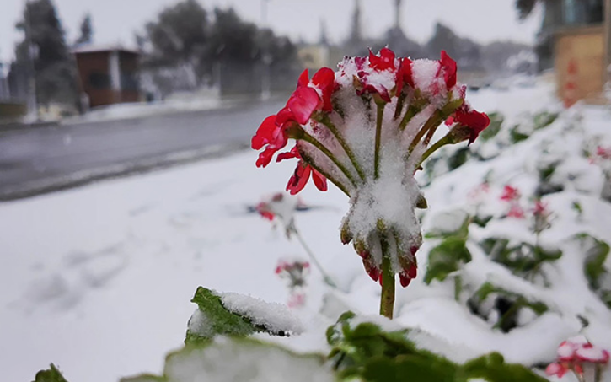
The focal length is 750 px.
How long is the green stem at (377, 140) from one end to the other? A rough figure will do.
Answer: Approx. 3cm
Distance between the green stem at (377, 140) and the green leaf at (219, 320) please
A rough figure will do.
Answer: Approx. 10cm
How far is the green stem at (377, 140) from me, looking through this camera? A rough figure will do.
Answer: Approx. 30cm
